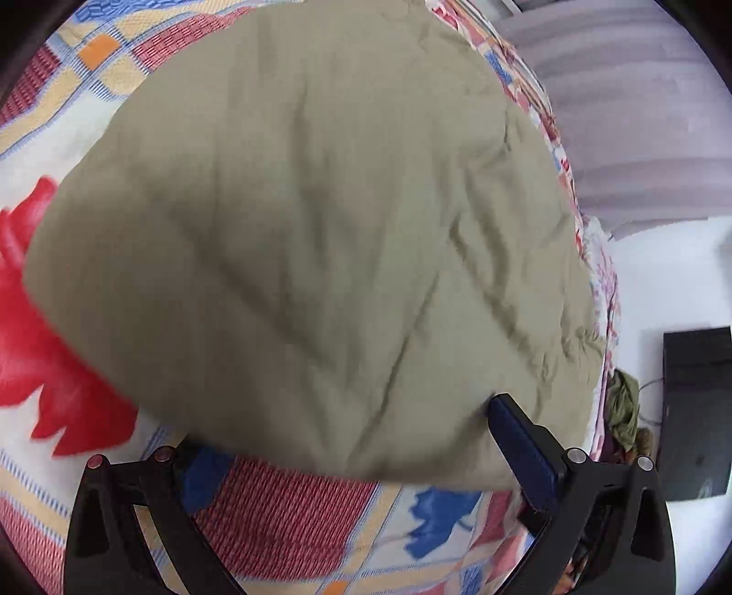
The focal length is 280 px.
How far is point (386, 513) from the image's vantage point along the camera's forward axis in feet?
0.481

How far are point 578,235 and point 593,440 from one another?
0.579m

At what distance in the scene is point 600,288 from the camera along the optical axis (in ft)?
2.465

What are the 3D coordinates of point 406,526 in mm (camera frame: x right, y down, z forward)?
(26, 148, 155)

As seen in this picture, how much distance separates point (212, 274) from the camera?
0.082 metres

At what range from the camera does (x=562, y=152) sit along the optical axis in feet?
2.043

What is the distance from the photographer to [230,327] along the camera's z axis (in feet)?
0.278

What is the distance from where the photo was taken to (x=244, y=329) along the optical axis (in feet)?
0.286

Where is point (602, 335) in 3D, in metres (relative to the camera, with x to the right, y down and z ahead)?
(0.769, 0.070, 0.692)

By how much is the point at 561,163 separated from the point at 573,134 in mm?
238

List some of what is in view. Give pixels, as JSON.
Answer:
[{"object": "crumpled olive cloth", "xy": [622, 408]}, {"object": "patterned bedspread", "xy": [284, 517]}, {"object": "black box", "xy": [696, 411]}, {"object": "olive quilted padded garment", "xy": [311, 238]}]

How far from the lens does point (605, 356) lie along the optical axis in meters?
0.683

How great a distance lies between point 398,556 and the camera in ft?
0.474
